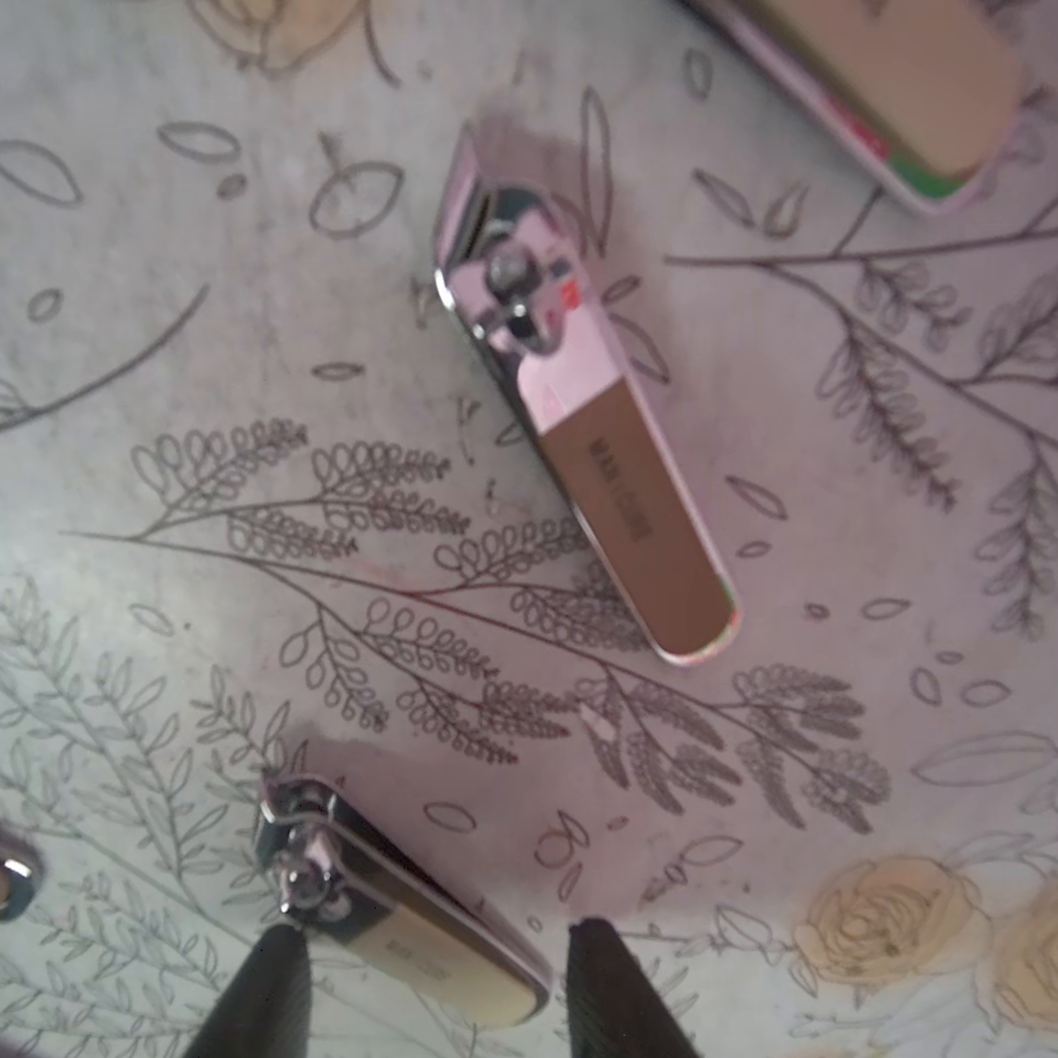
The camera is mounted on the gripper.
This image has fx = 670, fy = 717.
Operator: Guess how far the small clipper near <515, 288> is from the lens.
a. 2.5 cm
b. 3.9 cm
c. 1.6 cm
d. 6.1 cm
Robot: d
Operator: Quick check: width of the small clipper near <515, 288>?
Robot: 1.1 cm
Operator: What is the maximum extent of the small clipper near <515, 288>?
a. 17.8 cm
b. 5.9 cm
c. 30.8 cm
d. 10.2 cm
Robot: b
